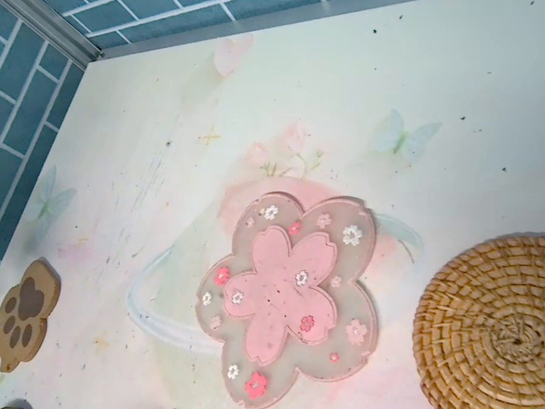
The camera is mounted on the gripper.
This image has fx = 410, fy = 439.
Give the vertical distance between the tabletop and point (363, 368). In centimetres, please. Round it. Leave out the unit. 0
